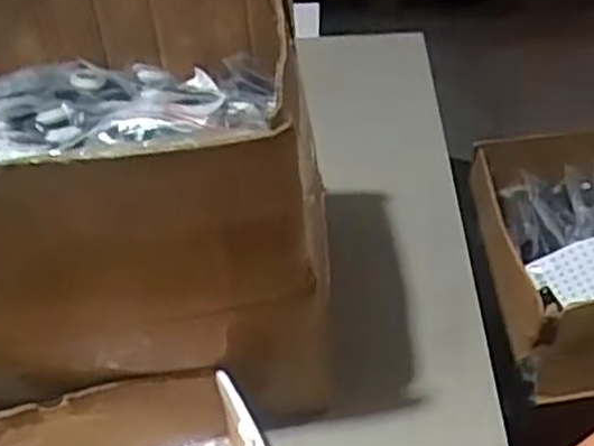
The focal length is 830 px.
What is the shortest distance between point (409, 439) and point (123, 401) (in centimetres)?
20.8

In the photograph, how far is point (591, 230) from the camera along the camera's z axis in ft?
3.195

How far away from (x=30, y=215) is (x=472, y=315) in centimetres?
36.0

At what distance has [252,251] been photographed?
1.710 feet

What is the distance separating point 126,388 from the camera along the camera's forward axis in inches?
22.61

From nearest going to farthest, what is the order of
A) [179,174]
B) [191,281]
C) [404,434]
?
[179,174], [191,281], [404,434]

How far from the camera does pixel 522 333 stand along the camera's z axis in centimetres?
84.3

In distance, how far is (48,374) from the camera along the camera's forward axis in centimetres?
59.2

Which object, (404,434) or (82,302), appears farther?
(404,434)

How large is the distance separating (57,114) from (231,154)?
0.221 metres

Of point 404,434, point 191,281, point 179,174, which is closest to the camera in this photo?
point 179,174

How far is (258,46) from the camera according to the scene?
2.478 ft

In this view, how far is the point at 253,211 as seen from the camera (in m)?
0.498

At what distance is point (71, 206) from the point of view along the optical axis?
0.489 metres

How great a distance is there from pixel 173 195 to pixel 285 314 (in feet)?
0.408

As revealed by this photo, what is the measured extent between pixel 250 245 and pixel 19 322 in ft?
0.543

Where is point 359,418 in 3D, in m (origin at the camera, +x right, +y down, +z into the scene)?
(0.047, 0.148, 0.614)

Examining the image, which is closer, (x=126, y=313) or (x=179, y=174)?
(x=179, y=174)

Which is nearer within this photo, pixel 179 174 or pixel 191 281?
pixel 179 174

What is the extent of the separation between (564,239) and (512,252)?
77 mm

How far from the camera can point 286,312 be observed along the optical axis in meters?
0.558

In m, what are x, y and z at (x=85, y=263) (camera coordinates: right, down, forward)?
(-0.131, 0.026, 0.519)

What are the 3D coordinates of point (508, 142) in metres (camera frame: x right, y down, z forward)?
(0.264, -0.099, 1.037)
